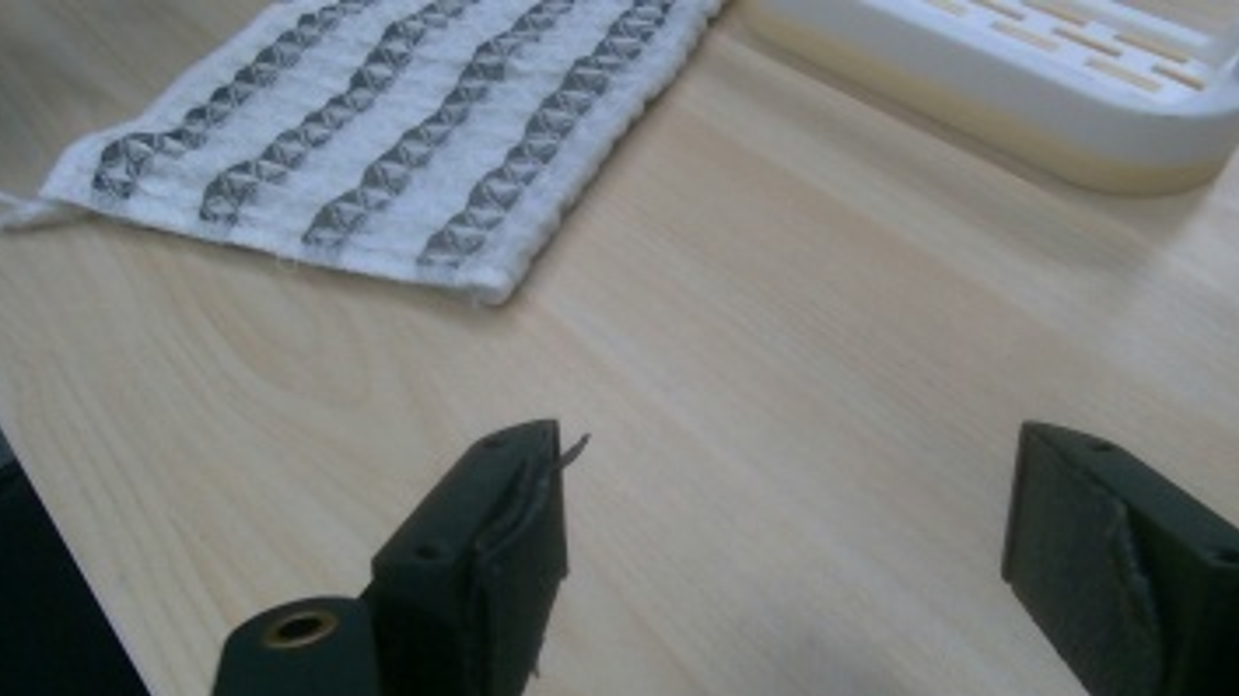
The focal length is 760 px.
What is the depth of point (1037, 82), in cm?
19.4
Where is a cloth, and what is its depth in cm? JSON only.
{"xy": [379, 145], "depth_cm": 22.1}
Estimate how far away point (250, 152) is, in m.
0.219
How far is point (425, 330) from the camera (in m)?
0.186
